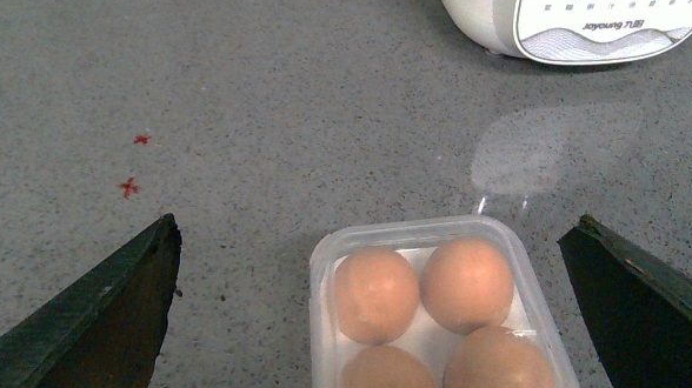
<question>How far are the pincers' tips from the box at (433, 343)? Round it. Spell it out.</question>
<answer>five inches</answer>
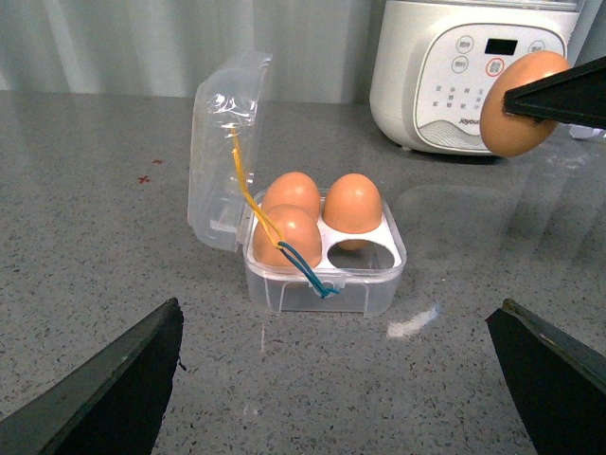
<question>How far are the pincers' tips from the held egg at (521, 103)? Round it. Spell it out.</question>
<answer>seven inches</answer>
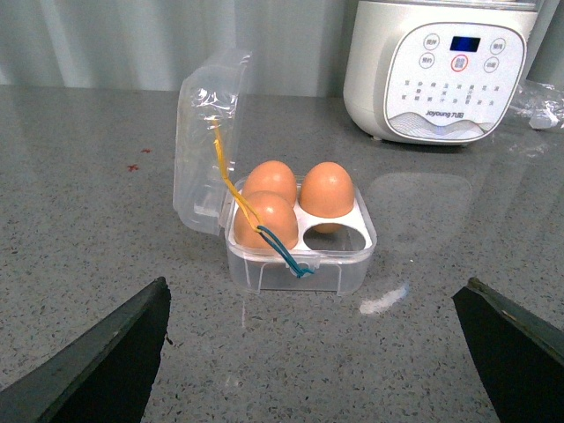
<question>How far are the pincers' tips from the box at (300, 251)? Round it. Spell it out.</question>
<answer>five inches</answer>
